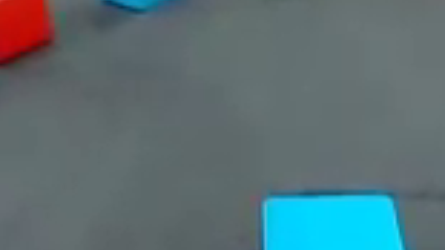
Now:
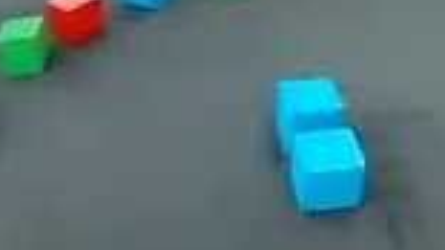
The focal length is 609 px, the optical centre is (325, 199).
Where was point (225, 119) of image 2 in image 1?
[163, 243]
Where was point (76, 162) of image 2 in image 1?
out of view
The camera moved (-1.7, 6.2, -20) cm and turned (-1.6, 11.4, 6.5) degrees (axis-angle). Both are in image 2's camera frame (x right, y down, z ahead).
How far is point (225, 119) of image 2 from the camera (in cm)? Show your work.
Same point in image 1: (163, 243)
Lens distortion: small
With the camera's turn undone = (163, 243) rotated by (1.6, -11.4, -6.5) degrees = (31, 255)
Disparity in x = 31 - 225 = -194 px
Pixels from centre = 31 - 325 = -294 px
Depth = (focal length × move right - pixels from centre × move ahead) / disparity = (609 × (-1.7) - (-294) × (-20)) / (-194) = (-1035.3 - 5880) / (-194) = -6915.3 / (-194) = 35.6 cm
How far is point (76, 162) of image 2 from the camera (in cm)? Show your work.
Same point in image 1: out of view, so can't triangulate
Depth by eye ≈ 31.7 cm
